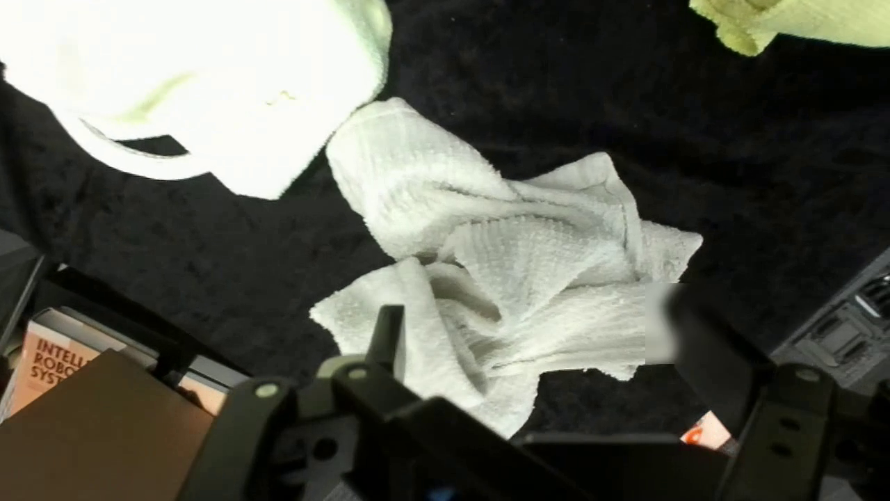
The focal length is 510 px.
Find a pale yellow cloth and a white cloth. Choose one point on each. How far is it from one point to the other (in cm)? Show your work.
Pale yellow cloth: at (845, 21), depth ≈ 17.6 cm
White cloth: at (532, 258), depth ≈ 24.4 cm
Offset in the image plane ≈ 12.7 cm
Depth offset = 24.4 - 17.6 = 6.8 cm
Straight-line distance = √(offset in the image plane² + depth offset²) = √(12.7² + 6.8²) = 14.4 cm
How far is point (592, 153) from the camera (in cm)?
26.7
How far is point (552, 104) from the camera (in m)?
0.266
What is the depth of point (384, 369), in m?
0.117
